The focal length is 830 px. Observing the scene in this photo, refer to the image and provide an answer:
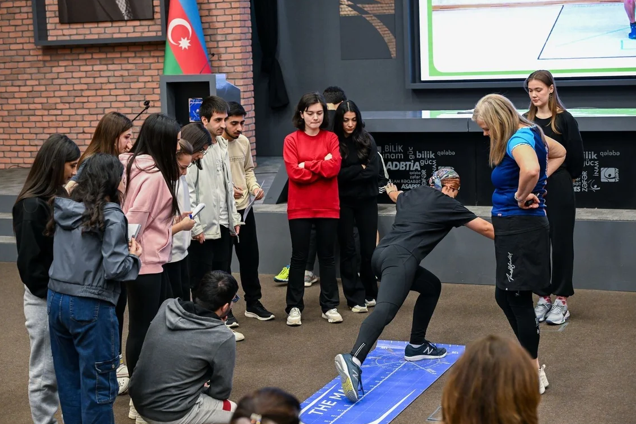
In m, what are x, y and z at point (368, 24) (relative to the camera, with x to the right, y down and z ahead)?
(0.56, -2.09, 9.26)

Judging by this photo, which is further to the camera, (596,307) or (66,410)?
(596,307)

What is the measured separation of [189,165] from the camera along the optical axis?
4.72 m

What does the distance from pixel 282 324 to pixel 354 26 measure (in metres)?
4.65

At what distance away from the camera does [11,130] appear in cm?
981

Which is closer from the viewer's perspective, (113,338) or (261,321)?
(113,338)

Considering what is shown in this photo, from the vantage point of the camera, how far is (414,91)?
364 inches

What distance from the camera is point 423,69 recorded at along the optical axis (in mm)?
9157

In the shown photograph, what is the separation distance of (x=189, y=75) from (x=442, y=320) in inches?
128

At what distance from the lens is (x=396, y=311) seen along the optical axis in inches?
173

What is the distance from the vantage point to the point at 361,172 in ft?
18.5

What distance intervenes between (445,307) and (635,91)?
12.6ft

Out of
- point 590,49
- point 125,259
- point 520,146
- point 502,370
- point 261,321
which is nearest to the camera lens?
point 502,370

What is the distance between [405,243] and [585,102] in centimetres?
497

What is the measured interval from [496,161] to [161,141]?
1636 mm

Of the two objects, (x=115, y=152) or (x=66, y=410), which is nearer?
(x=66, y=410)

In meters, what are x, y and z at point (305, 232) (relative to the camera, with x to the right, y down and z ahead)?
(-0.08, 0.14, 5.56)

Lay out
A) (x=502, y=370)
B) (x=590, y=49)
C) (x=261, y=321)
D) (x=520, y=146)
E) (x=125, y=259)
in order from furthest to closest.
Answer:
(x=590, y=49) → (x=261, y=321) → (x=520, y=146) → (x=125, y=259) → (x=502, y=370)

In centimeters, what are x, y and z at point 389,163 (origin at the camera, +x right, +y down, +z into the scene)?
(60, -41, 703)

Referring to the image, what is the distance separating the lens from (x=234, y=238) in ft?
17.8

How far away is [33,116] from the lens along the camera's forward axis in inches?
381

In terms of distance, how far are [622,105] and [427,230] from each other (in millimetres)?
4916

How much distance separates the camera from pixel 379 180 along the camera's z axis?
19.5 feet
